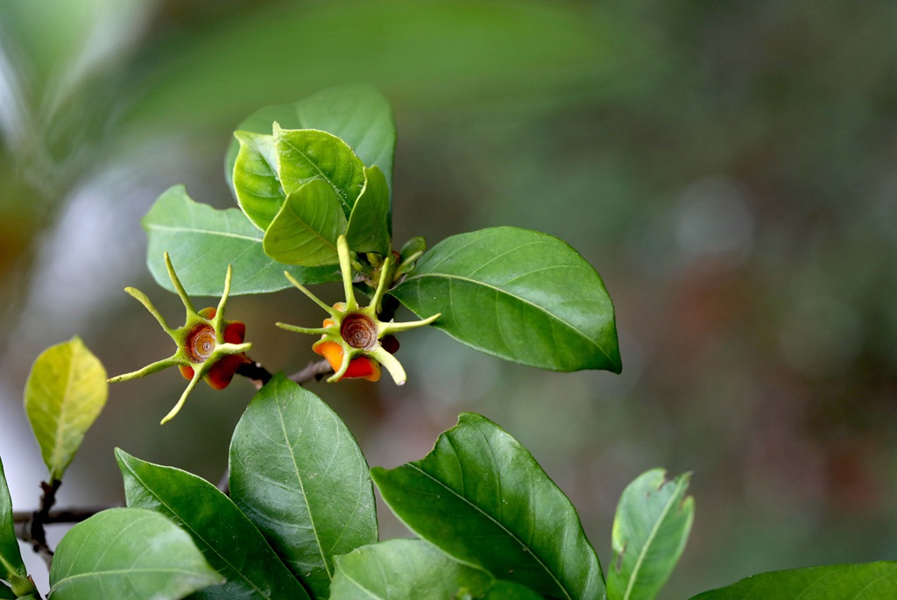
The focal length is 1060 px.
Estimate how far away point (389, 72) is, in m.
0.106
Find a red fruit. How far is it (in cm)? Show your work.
Pixel: (223, 363)
Endpoints: (212, 387), (231, 321)
Size in the image = sqrt((231 - 212)**2 + (387 - 321)**2) = 69 px
Real size ~ 1.3 cm
Depth = focal length * real size / size in the image = 1060 * 1.3 / 69 = 20.0 cm
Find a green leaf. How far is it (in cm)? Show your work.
Pixel: (516, 299)
Endpoints: (417, 266), (614, 331)
Size in the image = sqrt((614 - 417)**2 + (331 - 266)**2) = 207 px
Real size ~ 3.9 cm
Depth = focal length * real size / size in the image = 1060 * 3.9 / 207 = 20.0 cm
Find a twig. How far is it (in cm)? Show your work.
Pixel: (296, 377)
Endpoints: (236, 373), (332, 371)
Size in the image = sqrt((332 - 236)**2 + (373 - 371)**2) = 96 px
Real size ~ 2.0 cm
Depth = focal length * real size / size in the image = 1060 * 2.0 / 96 = 22.1 cm
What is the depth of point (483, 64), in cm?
10.6
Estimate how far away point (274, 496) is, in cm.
20.1
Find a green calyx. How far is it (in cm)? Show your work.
Pixel: (189, 338)
Endpoints: (168, 420), (229, 264)
Size in the image = sqrt((229 - 168)**2 + (420 - 264)**2) = 168 px
Real size ~ 3.1 cm
Depth = focal length * real size / size in the image = 1060 * 3.1 / 168 = 19.6 cm
